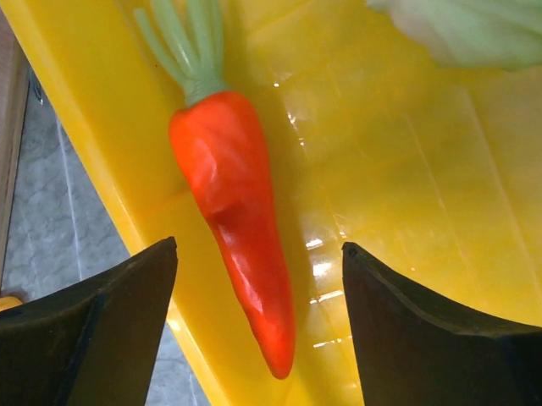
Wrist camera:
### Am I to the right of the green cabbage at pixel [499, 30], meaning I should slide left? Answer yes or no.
No.

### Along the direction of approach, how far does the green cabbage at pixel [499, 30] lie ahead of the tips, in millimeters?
About 19 millimeters.

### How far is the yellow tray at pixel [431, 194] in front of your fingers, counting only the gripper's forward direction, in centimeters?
About 3.3 centimeters.

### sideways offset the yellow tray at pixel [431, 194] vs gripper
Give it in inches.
Right: 3.2 inches.

